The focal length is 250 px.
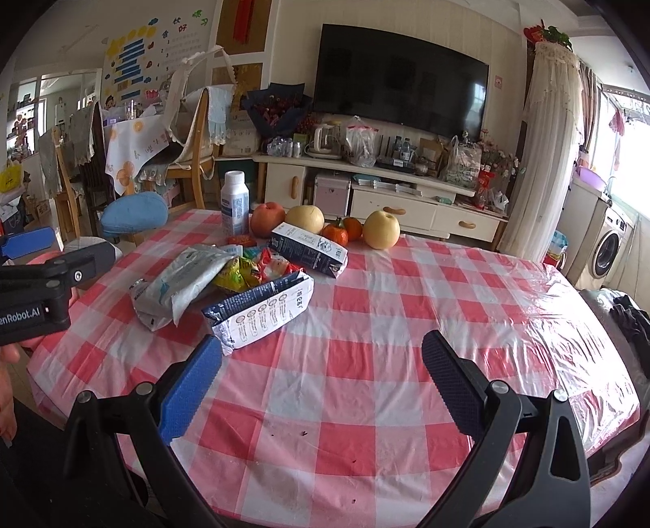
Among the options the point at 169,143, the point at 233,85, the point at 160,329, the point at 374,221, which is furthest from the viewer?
the point at 233,85

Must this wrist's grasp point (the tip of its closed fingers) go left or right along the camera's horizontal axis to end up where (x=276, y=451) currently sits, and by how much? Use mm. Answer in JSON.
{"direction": "left", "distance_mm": 42}

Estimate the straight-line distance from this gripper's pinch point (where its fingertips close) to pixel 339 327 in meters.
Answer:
0.20

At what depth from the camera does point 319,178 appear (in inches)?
56.26

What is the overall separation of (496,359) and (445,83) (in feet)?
5.86

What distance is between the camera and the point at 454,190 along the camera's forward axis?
1.40m

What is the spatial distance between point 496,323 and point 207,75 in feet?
7.17

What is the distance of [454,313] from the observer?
0.36 metres

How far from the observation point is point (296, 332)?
0.31 meters

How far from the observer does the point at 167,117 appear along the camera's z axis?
1032 mm

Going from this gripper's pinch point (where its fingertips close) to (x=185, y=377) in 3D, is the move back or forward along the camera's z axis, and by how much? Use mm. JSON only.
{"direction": "back", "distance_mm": 55}

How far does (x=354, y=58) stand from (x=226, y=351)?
5.846 ft

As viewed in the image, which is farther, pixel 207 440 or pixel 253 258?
pixel 253 258

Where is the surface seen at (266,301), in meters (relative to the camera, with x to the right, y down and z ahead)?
(-0.060, 0.040, 0.269)

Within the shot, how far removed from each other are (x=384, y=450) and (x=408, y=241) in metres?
0.47

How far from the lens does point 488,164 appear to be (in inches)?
54.72

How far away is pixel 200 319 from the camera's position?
0.994 ft

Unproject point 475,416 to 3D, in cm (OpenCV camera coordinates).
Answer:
(4.9, 4.8, 5.7)

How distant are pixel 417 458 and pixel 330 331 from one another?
0.19 m

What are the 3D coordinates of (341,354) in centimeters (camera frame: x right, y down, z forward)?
(2.4, 10.8, 28.7)

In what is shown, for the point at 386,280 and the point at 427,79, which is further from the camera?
the point at 427,79

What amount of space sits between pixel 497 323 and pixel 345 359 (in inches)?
11.20

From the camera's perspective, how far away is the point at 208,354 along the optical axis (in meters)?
0.09

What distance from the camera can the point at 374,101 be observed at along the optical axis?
4.513 feet

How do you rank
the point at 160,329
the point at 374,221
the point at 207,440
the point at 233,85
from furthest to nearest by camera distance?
the point at 233,85, the point at 374,221, the point at 160,329, the point at 207,440

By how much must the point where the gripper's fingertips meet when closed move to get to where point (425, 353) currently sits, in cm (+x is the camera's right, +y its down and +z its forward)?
(4.7, 0.4, -2.6)

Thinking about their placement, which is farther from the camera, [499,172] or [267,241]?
[499,172]
